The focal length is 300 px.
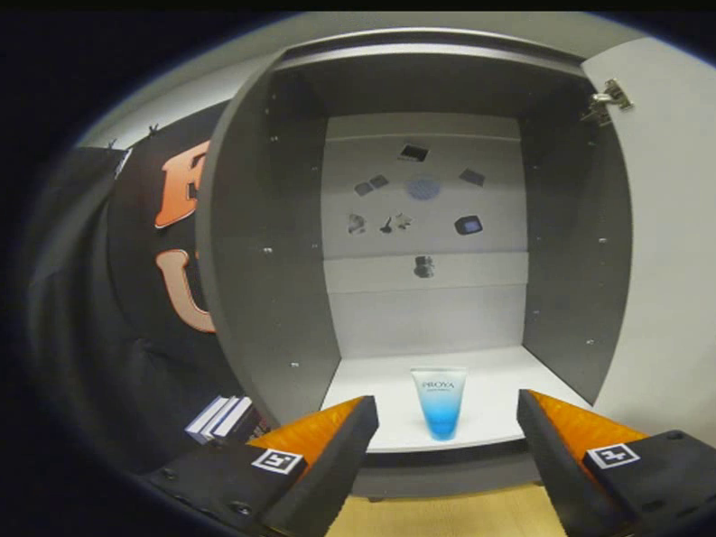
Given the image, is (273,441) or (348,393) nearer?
(273,441)

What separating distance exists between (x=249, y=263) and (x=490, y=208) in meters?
0.43

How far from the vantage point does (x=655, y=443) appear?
4.1cm

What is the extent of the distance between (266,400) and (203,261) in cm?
16.4

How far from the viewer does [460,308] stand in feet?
1.73

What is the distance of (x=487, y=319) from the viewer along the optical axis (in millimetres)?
523

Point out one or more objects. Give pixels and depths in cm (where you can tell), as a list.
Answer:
- cabinet floor (367,387): 44.5 cm
- open cabinet (259,260)
- back wall (422,306): 53.9 cm

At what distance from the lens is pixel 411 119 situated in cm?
50.7

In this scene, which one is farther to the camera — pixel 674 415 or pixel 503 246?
pixel 503 246

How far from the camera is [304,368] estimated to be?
38.7cm

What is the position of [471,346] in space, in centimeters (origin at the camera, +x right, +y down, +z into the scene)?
(22.0, 17.6, 53.3)

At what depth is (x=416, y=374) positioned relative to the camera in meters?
0.27

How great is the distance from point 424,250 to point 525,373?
0.31m

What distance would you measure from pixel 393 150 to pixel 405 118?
8.4 centimetres

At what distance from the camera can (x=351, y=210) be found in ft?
1.78

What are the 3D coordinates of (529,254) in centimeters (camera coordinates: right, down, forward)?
(31.0, -3.5, 47.7)

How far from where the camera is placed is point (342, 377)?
488mm

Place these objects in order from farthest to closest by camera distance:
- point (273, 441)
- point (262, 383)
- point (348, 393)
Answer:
point (348, 393) → point (262, 383) → point (273, 441)
